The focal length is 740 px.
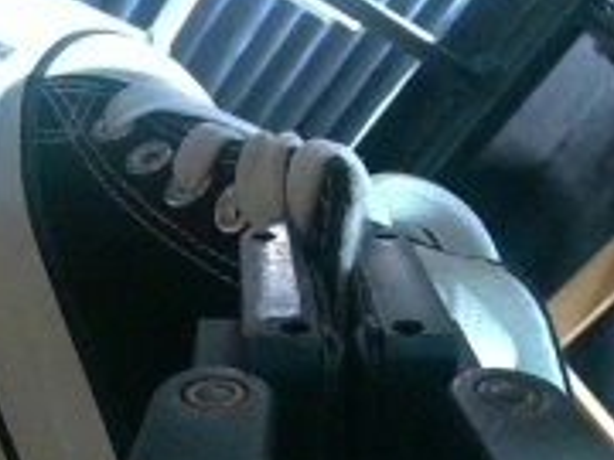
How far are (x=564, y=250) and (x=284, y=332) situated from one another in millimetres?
1425

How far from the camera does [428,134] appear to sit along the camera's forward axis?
5.137 feet

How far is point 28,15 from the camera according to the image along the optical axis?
1.592m

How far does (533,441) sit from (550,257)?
56.59 inches

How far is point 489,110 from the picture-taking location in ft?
4.925

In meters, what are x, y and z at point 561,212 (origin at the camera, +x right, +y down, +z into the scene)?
(0.478, -0.031, 1.445)

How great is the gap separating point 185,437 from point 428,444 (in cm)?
2.7

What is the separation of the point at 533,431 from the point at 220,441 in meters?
0.029

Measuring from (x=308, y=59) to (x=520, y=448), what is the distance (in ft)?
5.649

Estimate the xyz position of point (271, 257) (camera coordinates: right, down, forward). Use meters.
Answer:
(-0.005, 0.004, 0.100)

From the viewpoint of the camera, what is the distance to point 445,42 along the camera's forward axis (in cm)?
157.6

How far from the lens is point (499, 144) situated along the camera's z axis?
153.9 centimetres

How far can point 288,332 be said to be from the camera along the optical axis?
0.085m

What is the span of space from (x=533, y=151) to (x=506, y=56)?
0.641 ft

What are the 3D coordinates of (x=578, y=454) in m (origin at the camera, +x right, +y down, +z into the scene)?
(0.023, 0.020, 0.066)

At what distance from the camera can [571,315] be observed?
378 mm

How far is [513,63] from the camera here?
1488 millimetres

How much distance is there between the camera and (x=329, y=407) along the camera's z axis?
0.275 feet
